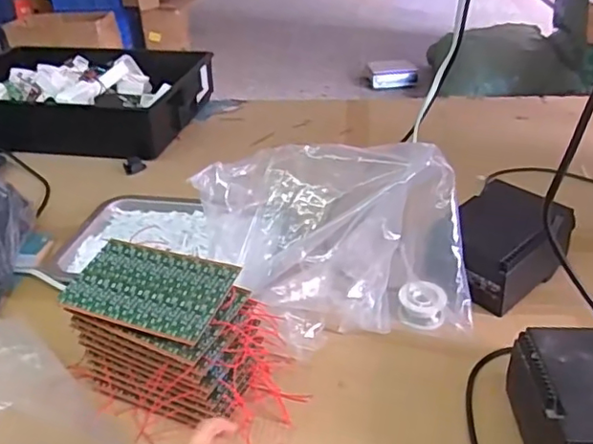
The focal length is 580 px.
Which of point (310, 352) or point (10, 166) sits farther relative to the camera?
point (10, 166)

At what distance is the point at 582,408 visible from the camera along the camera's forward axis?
1.517ft

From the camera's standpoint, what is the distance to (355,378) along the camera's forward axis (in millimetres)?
612

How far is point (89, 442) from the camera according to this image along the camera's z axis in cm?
55.5

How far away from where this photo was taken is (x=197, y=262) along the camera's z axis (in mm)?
580

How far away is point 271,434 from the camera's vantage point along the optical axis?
54.6 cm

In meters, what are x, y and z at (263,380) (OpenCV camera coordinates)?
(-0.034, 0.161, 0.593)

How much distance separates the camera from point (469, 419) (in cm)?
55.7

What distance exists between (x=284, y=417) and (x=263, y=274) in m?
0.16

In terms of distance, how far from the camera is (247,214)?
0.70m

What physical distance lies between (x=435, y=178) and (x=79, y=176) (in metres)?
0.65

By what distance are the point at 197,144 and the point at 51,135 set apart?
0.27 metres

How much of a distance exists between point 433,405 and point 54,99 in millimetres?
839

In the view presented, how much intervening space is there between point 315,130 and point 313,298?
54.6 centimetres

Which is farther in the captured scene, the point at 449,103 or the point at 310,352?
the point at 449,103

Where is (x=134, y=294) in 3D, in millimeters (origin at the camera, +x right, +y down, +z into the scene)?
(-155, 69, 557)

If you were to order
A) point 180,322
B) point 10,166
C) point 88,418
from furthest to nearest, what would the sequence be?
point 10,166 → point 88,418 → point 180,322

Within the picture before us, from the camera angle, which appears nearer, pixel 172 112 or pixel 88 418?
pixel 88 418

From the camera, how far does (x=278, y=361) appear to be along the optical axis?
626 millimetres

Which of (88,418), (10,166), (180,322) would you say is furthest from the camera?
(10,166)

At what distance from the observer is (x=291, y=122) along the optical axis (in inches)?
46.26

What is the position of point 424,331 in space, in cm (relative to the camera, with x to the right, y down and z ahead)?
(14.3, 12.3, 65.4)

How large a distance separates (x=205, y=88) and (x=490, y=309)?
0.80 metres
